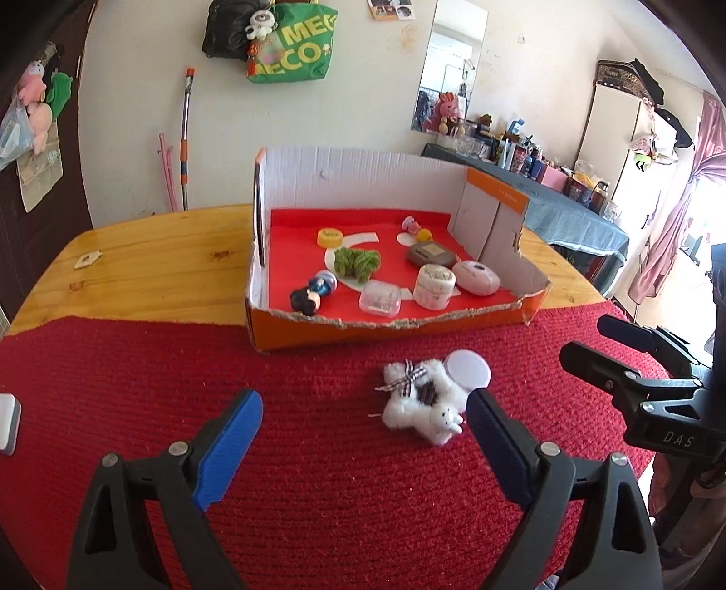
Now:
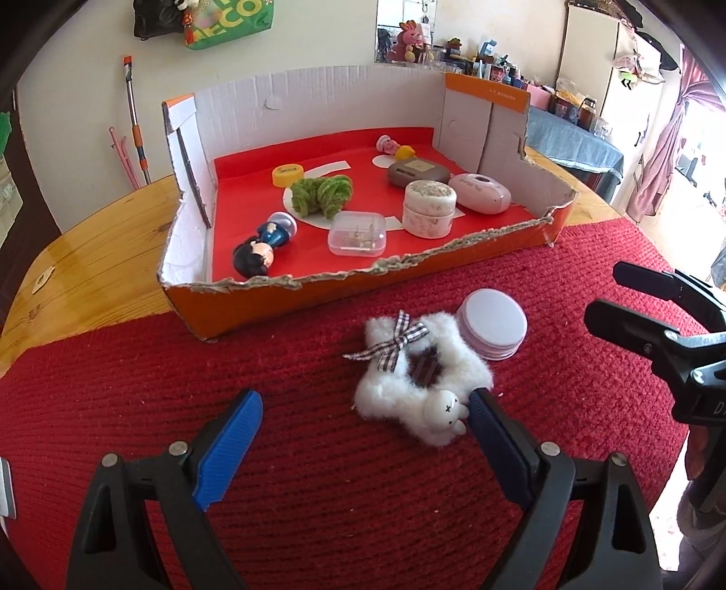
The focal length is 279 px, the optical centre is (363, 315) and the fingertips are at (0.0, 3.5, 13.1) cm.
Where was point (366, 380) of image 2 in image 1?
[392, 402]
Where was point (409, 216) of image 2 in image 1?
[418, 291]
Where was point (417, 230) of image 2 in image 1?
[423, 302]
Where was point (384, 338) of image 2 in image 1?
[399, 376]
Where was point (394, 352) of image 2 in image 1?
[408, 384]
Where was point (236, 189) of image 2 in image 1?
[286, 239]
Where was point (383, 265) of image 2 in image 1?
[397, 323]
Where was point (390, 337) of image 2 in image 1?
[403, 375]
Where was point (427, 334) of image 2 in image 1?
[426, 373]
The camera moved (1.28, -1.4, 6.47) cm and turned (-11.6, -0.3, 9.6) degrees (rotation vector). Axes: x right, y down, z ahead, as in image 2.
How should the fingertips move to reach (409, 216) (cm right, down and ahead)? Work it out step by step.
Same point in image 1: (418, 291)
Lens distortion: small
Corrected for the turn = (418, 291) rotated by (11.6, 0.3, -9.6) degrees = (412, 223)
Parallax in y = 223 - 216 = 7 px, too small to triangulate
Depth by eye: about 17.5 cm
Right of the camera: about 3.0 cm
Down from the camera: about -6.5 cm
From the fingertips = (right, down, depth) - fingertips = (3.0, -6.5, 17.5) - (0.0, 3.5, 13.1) = (3.0, -10.0, 4.4) cm
Between the fingers? no
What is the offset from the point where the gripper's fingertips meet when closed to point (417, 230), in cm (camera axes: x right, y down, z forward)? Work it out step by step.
Same point in image 1: (423, 302)
Lens distortion: small
Corrected for the turn = (423, 302) rotated by (11.6, 0.3, -9.6) degrees = (419, 234)
Parallax in y = 234 - 230 = 4 px, too small to triangulate
Depth by eye: about 17.8 cm
Right of the camera: about 3.6 cm
Down from the camera: about -5.7 cm
From the fingertips = (right, down, depth) - fingertips = (3.6, -5.7, 17.8) - (0.0, 3.5, 13.1) = (3.6, -9.2, 4.7) cm
Between the fingers? no
